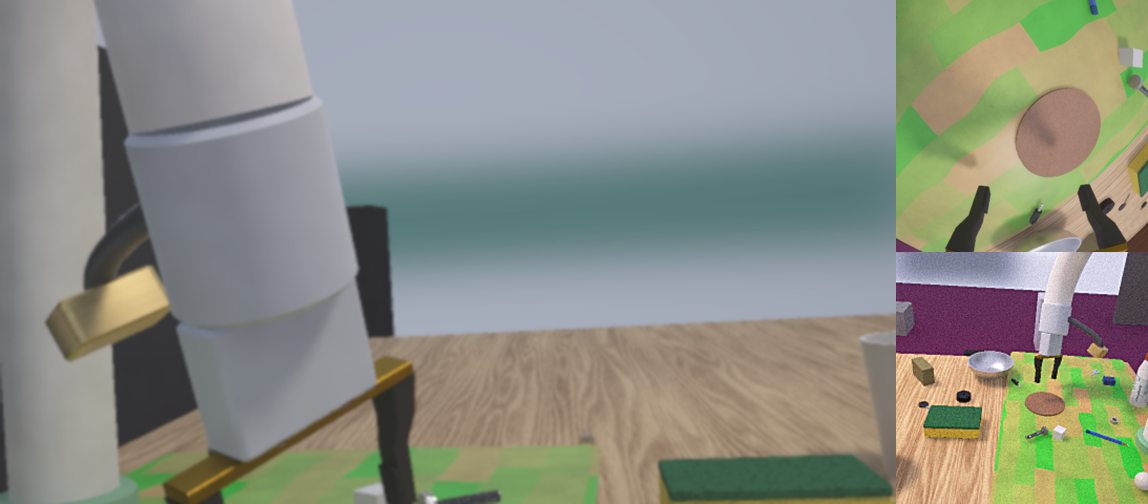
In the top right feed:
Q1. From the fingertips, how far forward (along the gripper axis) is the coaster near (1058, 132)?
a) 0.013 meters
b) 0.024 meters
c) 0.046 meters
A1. c

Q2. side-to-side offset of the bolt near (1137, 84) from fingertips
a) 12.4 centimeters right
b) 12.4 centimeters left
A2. a

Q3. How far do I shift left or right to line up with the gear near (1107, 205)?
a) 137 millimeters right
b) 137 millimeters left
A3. a

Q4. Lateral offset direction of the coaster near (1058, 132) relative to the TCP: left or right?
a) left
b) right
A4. b

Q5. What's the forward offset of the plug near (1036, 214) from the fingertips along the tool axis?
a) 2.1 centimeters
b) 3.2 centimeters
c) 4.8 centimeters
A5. a

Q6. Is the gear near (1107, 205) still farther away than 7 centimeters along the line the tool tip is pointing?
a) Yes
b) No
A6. b

